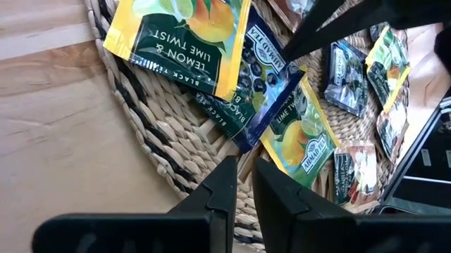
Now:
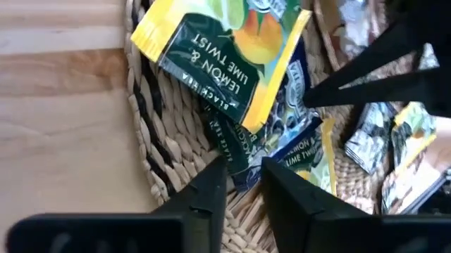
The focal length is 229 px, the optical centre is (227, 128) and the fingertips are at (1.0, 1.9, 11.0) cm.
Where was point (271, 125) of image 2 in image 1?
[251, 84]
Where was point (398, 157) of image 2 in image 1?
[382, 96]
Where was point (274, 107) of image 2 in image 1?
[247, 69]
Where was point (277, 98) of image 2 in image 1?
[246, 61]
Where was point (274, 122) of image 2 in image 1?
[253, 81]
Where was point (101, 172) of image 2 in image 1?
[104, 154]
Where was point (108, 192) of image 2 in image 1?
[115, 174]
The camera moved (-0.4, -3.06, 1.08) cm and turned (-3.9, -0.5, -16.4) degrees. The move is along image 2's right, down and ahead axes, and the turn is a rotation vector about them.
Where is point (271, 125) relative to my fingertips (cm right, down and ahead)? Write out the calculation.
Match in image 1: (251, 84)
Lens distortion: small
Without the rotation = (251, 84) rotated by (3.9, 0.5, 16.4) degrees = (267, 77)
Shift in y = 77 − 125 = -48 px
Pixels from centre = 77 − 128 = -51 px
Depth = (focal length × move down − pixels from centre × move ahead) / shift = (229 × (-3.06) − (-51) × 1.08) / (-48) = (-700.74 − (-55.08)) / (-48) = -645.66 / (-48) = 13.5 cm
Right of the camera = (x − centre x) × depth / focal length = (271 − 227) × 13.5 / 229 = 2.6 cm
Down from the camera = (y − centre y) × depth / focal length = (125 − 128) × 13.5 / 229 = -0.2 cm
From the fingertips = (right, down, depth) − fingertips = (2.6, -0.2, 13.5) − (1.0, 1.9, 11.0) = (1.6, -2.1, 2.5) cm
Would closing now pinch that exact spot? no
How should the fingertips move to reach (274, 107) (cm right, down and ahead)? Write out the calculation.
Match in image 1: (247, 69)
Lens distortion: small
Without the rotation = (247, 69) rotated by (3.9, 0.5, 16.4) degrees = (268, 61)
Shift in y = 61 − 107 = -46 px
Pixels from centre = 61 − 128 = -67 px
Depth = (focal length × move down − pixels from centre × move ahead) / shift = (229 × (-3.06) − (-67) × 1.08) / (-46) = (-700.74 − (-72.36)) / (-46) = -628.38 / (-46) = 13.7 cm
Right of the camera = (x − centre x) × depth / focal length = (274 − 227) × 13.7 / 229 = 2.8 cm
Down from the camera = (y − centre y) × depth / focal length = (107 − 128) × 13.7 / 229 = -1.3 cm
From the fingertips = (right, down, depth) − fingertips = (2.8, -1.3, 13.7) − (1.0, 1.9, 11.0) = (1.8, -3.2, 2.7) cm
Would closing now pinch that exact spot? no
